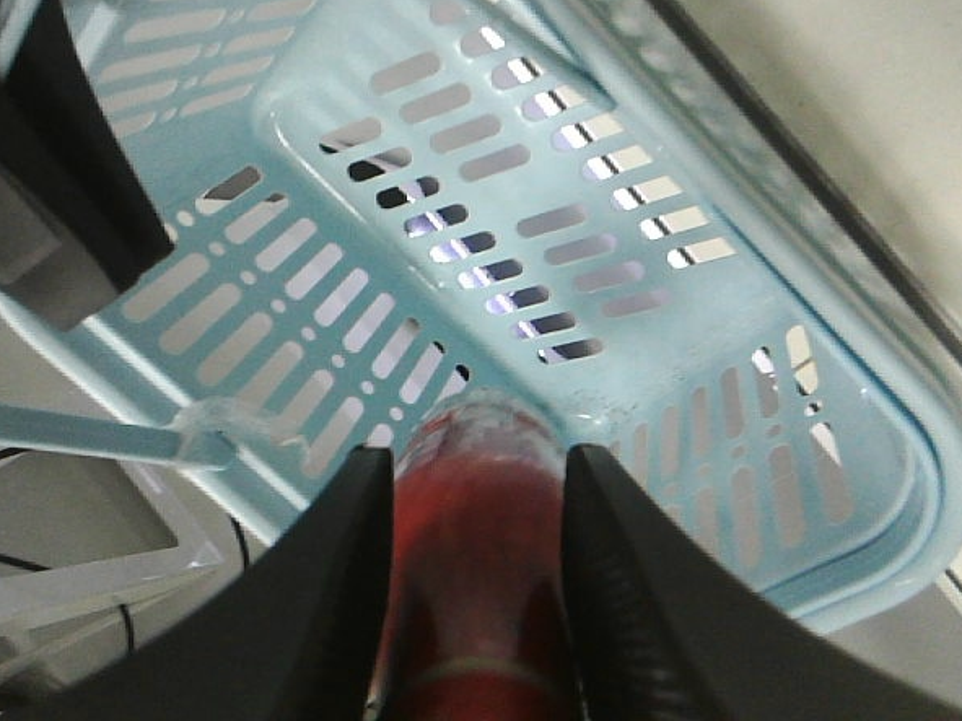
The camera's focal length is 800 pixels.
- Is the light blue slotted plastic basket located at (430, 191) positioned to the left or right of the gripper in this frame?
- With the gripper as reference, the light blue slotted plastic basket located at (430, 191) sits to the left.
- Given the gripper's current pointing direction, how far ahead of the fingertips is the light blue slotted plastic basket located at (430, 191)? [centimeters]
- The fingertips would draw even with the light blue slotted plastic basket located at (430, 191) after a forward move of 26 centimeters.
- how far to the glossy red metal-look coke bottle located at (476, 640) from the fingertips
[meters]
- Measured at the fingertips, my distance to the glossy red metal-look coke bottle located at (476, 640) is 0.03 meters.
